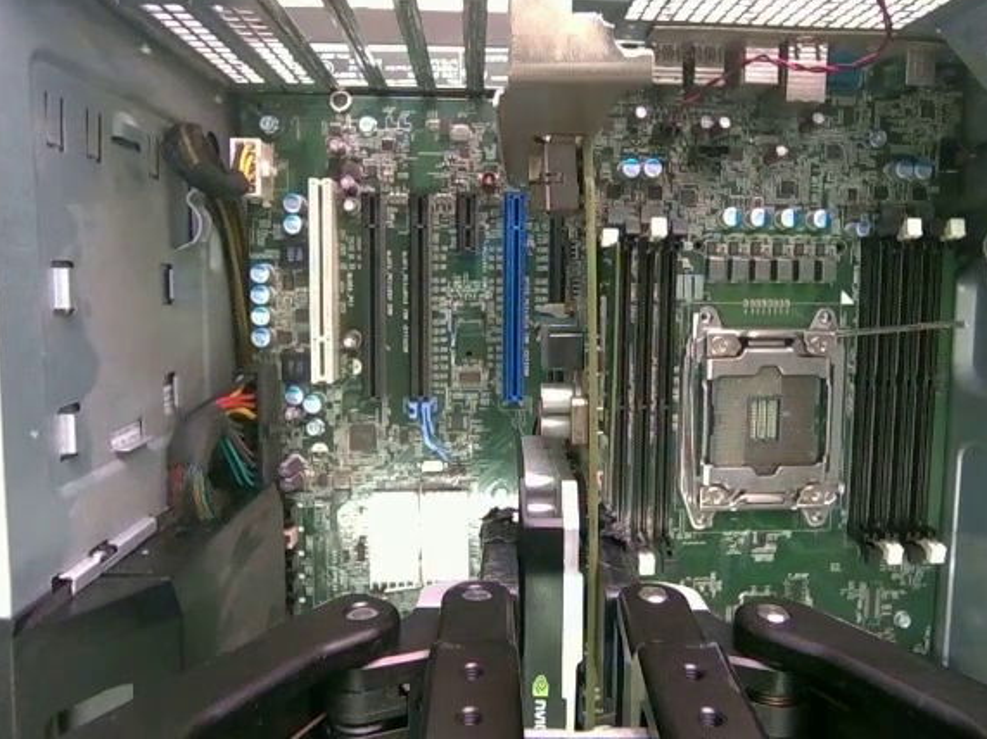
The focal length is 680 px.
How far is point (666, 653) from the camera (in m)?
0.088
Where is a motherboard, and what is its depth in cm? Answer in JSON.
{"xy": [775, 285], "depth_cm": 30.9}
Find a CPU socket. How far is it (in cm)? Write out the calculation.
Location: (759, 427)
Endpoints: (760, 507), (763, 329)
Apparent span = √((763 - 760)² + (507 - 329)²) = 178 px
Actual span ≈ 8.2 cm
Distance from the camera = focal length · actual span / apparent span = 680 · 8.2 / 178 = 31.3 cm
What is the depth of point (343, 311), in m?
0.297
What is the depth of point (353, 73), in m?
0.267
